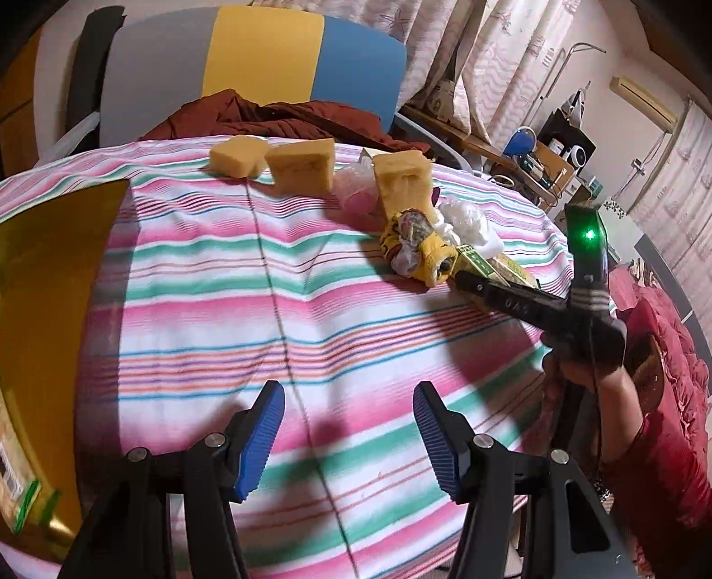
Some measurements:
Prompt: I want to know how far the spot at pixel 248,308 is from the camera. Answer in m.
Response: 0.180 meters

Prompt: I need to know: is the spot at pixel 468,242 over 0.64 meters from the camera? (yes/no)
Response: No

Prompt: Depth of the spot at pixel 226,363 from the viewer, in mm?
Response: 149 millimeters

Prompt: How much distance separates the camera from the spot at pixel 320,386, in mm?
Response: 160 millimeters

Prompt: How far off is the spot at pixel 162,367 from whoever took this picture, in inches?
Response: 5.3 inches

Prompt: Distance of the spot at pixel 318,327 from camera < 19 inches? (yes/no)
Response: Yes

